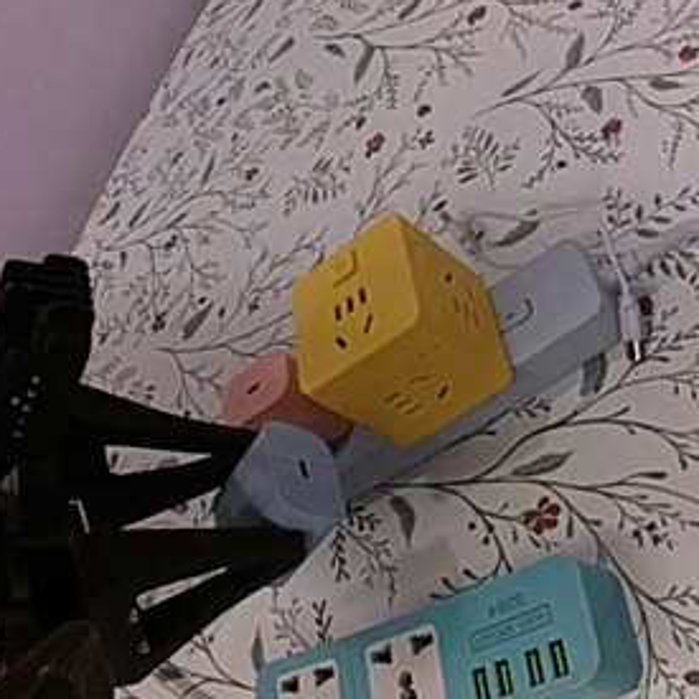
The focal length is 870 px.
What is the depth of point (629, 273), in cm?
34.0
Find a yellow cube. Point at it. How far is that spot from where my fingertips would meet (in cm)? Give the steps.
Where the fingertips would meet: at (448, 673), depth ~ 9.3 cm
Yellow cube: at (402, 352), depth ~ 30.7 cm
Ahead = object depth - fingertip depth = 30.7 - 9.3 = 21.4 cm
Right of the fingertips ~ -1.4 cm
Down from the fingertips ~ -0.8 cm
Straight-line distance = sqrt(ahead**2 + right**2 + down**2) = sqrt(21.4**2 + (-1.4)**2 + (-0.8)**2) = 21.5 cm
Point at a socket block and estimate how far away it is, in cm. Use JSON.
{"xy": [494, 662], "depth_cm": 26.9}
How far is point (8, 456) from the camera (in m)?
0.212
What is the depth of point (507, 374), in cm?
33.0
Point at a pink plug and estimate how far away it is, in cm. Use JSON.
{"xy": [263, 395], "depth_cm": 35.7}
